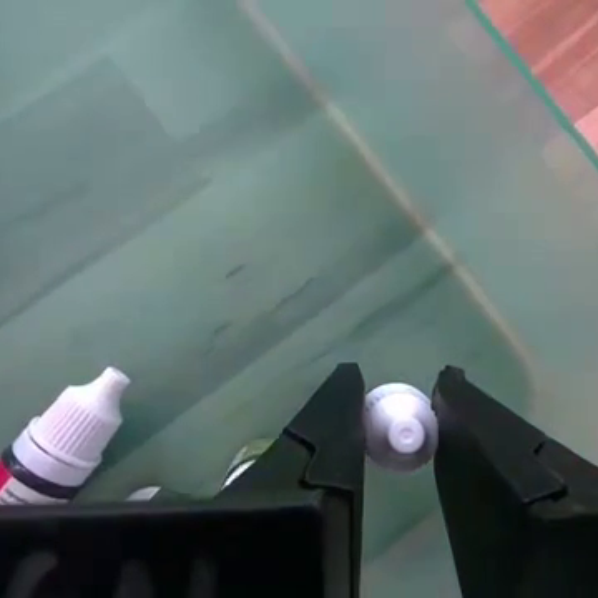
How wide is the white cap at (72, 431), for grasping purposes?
roughly 15 millimetres
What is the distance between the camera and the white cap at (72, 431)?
roughly 115 millimetres
